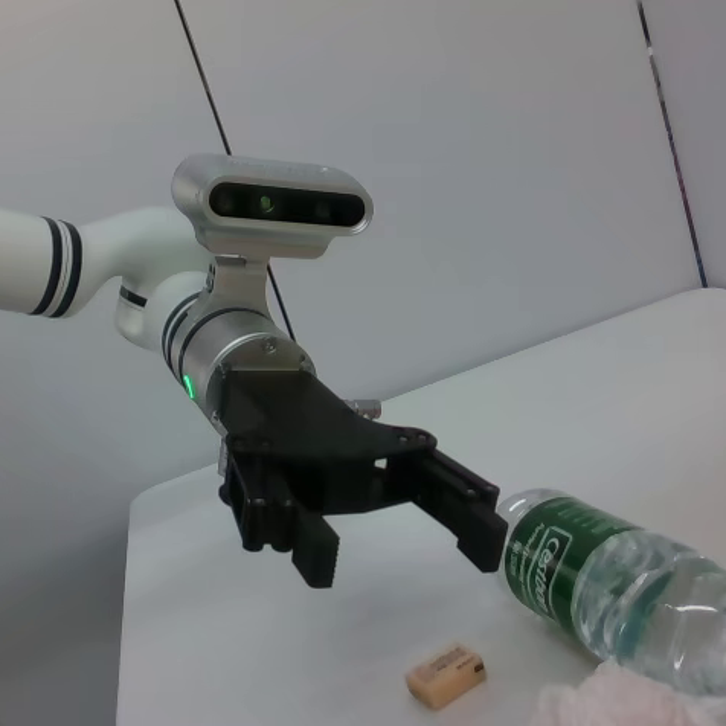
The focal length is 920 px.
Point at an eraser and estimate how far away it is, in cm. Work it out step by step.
Pixel: (444, 674)
Opposite edges: (414, 696), (478, 655)
Apparent size = sqrt((478 - 414)^2 + (696 - 655)^2) = 76 px
Real size: about 3.6 cm
Depth = focal length * real size / apparent size = 920 * 3.6 / 76 = 43.6 cm
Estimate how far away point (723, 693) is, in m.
0.361
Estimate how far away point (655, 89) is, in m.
0.881
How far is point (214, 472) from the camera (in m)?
0.862
